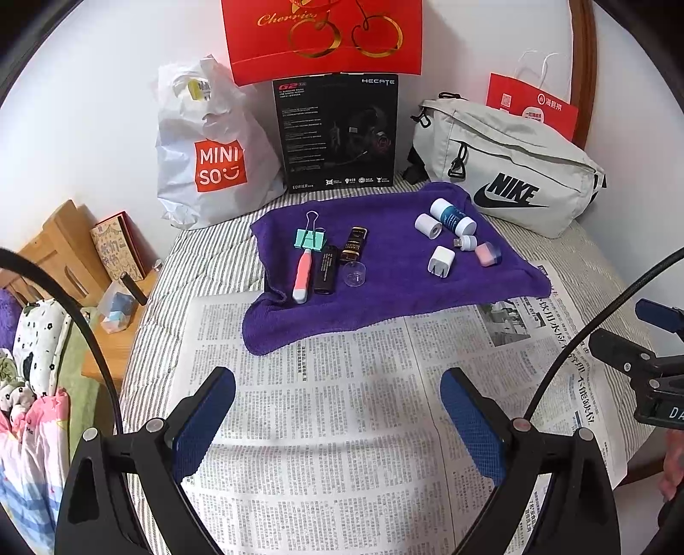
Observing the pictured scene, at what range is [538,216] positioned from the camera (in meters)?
0.360

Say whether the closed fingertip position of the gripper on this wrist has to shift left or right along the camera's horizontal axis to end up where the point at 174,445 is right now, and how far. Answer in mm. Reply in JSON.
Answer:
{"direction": "left", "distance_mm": 49}

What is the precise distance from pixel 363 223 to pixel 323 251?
3.84 inches

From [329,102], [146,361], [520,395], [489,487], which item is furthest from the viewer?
[329,102]

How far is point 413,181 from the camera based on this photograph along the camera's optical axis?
1.642 ft

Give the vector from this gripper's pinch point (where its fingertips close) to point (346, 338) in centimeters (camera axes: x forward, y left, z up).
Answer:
(15.1, -0.9, -1.1)

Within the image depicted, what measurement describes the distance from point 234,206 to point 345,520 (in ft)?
1.543

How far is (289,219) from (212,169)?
0.153 metres

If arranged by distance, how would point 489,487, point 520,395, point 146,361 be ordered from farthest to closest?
point 146,361, point 520,395, point 489,487

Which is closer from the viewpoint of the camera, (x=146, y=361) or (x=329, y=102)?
(x=146, y=361)

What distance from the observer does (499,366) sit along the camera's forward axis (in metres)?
0.241

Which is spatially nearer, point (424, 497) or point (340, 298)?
point (424, 497)

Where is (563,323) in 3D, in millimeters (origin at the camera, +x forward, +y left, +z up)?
(260, -308, -37)

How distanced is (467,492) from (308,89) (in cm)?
56.1

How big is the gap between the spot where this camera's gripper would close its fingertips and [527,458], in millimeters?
98

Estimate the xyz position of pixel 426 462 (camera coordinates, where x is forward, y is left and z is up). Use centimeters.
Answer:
(18.6, -7.7, -14.4)

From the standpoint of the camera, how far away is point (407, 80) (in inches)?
15.14

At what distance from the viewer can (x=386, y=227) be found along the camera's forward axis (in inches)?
15.46

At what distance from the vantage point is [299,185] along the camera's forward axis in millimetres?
474

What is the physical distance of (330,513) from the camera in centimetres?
16.3

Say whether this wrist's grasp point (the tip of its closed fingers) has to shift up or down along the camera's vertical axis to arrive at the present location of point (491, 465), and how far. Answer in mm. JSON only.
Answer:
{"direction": "down", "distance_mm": 18}

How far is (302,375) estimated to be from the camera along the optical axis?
25.6cm

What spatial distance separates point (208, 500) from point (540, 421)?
0.338 m

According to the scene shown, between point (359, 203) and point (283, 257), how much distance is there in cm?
15.3

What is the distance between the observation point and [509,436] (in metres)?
0.060

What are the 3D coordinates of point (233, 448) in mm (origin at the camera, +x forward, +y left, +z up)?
(203, 99, -143)

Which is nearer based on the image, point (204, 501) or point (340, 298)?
point (204, 501)
